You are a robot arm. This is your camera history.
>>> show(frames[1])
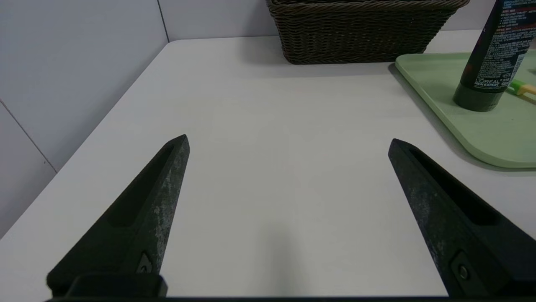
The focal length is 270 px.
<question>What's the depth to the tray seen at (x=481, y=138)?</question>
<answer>28.7 centimeters.</answer>
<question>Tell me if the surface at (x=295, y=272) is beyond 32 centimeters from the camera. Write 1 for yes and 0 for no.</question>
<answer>0</answer>
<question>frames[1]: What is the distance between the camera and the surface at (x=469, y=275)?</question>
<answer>7.3 centimeters.</answer>
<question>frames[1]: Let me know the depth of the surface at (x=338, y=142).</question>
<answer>29.8 centimeters.</answer>
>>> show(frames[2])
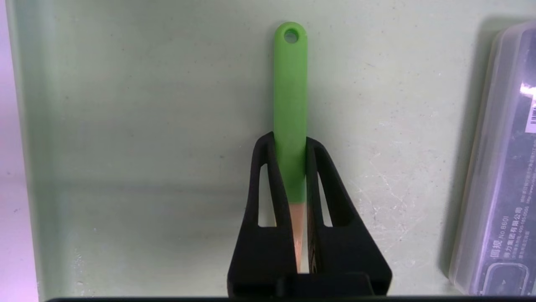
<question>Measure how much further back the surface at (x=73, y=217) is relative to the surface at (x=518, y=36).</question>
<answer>2.3 centimeters.</answer>
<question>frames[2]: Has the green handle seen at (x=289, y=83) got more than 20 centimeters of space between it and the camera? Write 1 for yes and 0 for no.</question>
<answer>0</answer>
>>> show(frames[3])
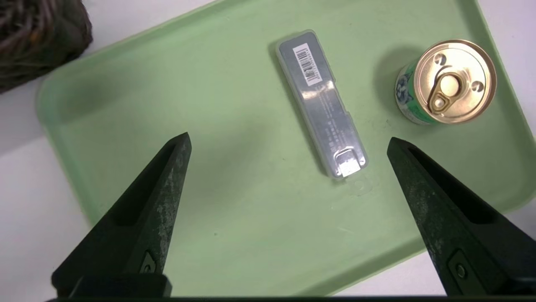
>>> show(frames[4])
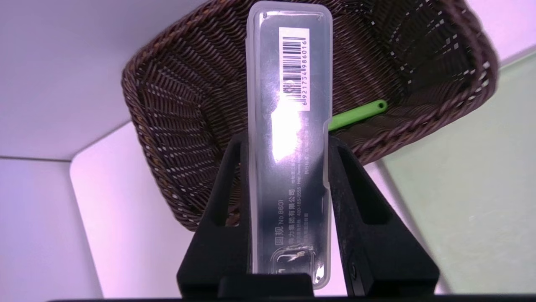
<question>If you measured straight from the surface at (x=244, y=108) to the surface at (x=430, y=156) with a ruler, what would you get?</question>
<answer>21.9 centimeters.</answer>
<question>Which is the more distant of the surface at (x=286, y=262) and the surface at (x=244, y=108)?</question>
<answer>The surface at (x=244, y=108).</answer>
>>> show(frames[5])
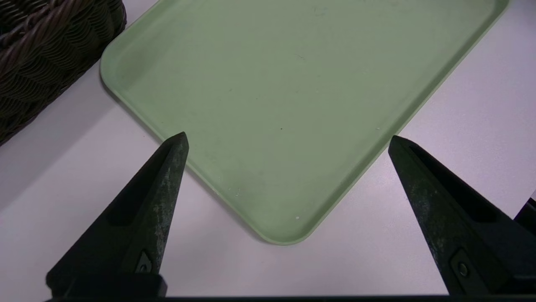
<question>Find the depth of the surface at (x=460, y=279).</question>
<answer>7.9 centimeters.</answer>
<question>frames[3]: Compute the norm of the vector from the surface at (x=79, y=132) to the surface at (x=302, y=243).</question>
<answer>21.7 centimeters.</answer>
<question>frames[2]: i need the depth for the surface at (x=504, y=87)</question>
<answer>11.2 centimeters.</answer>
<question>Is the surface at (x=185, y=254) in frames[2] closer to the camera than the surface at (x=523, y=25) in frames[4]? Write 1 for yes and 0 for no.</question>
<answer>1</answer>
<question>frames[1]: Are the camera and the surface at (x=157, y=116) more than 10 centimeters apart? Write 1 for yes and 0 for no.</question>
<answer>1</answer>
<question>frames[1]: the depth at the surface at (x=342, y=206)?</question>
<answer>23.0 centimeters.</answer>
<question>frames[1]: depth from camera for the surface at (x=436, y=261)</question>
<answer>8.9 centimeters.</answer>
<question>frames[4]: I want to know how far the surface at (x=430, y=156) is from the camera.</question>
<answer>28.9 centimeters.</answer>
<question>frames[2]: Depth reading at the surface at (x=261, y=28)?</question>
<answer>11.8 centimeters.</answer>
